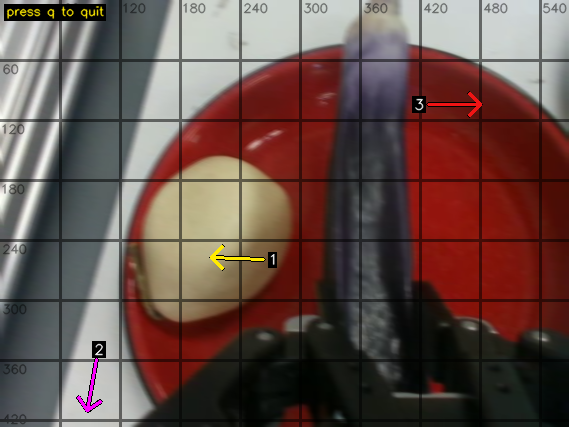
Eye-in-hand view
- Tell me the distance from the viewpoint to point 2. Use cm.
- About 30.7 centimeters from the camera.
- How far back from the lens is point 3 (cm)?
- Approximately 28.7 centimeters.
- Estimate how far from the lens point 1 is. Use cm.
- It's roughly 25.1 centimeters from the lens.
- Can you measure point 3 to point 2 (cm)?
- Close to 27.5 centimeters.
